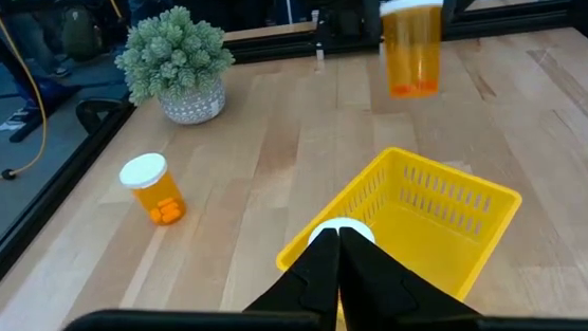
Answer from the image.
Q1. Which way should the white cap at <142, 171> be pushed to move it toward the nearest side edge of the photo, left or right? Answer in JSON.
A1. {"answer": "left"}

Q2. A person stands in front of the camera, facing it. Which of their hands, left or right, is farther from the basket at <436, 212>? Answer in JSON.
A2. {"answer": "right"}

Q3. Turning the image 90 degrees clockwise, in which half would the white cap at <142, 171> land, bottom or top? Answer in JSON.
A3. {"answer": "top"}

